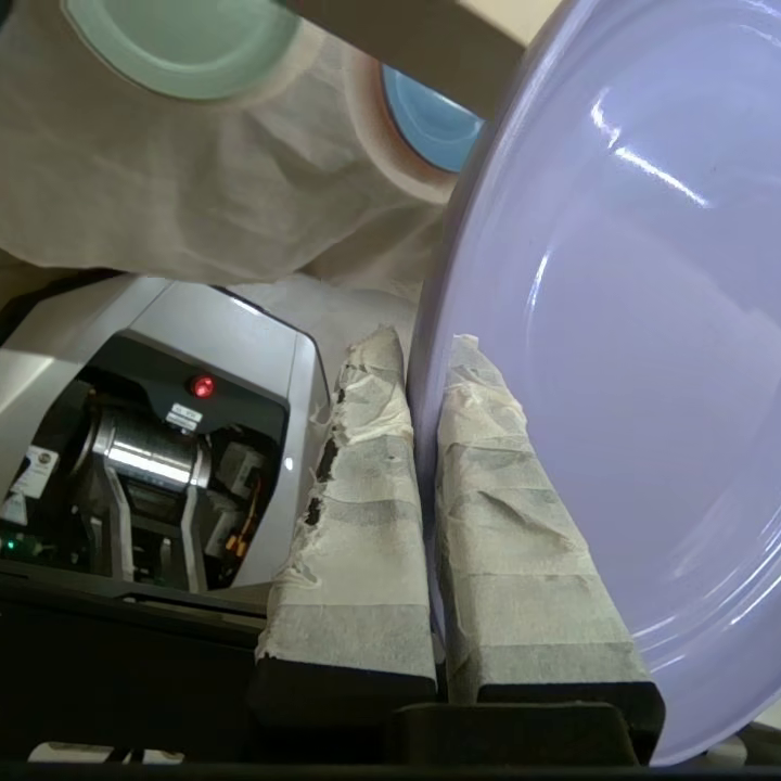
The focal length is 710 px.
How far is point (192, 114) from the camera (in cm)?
57.8
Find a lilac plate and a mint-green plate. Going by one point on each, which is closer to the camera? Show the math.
Lilac plate: pixel (729, 218), depth ~ 17.2 cm
Mint-green plate: pixel (199, 50), depth ~ 55.6 cm
Depths: 17.2 < 55.6
Closer: lilac plate
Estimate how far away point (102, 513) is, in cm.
83.4
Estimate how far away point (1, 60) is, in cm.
52.7
